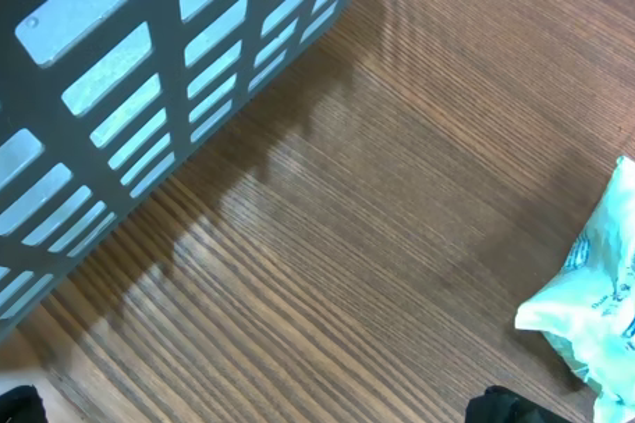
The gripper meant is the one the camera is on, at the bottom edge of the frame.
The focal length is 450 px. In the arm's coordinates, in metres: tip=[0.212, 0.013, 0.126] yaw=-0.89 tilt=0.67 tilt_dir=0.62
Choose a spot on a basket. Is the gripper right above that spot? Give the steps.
Basket: pixel (27, 166)
Going straight down, the gripper lands at: (248, 374)
Offset right in the image ≈ -0.058 m
Offset up in the image ≈ 0.057 m
Image right, in the arm's axes = (cos(yaw), sin(yaw)) = (cos(-0.89), sin(-0.89)) = (0.629, -0.777)
Image up, in the arm's axes = (-sin(yaw), cos(yaw)) = (0.777, 0.629)
Move = offset right · image right + offset up · image up = -0.058 · (0.629, -0.777) + 0.057 · (0.777, 0.629) = (0.008, 0.081) m
New position = tip + move = (0.212, 0.013) + (0.008, 0.081) = (0.220, 0.094) m
Distance to move = √(0.008² + 0.081²) = 0.081 m
Lined up (within 0.02 m)? 0.081 ≥ 0.02, so no
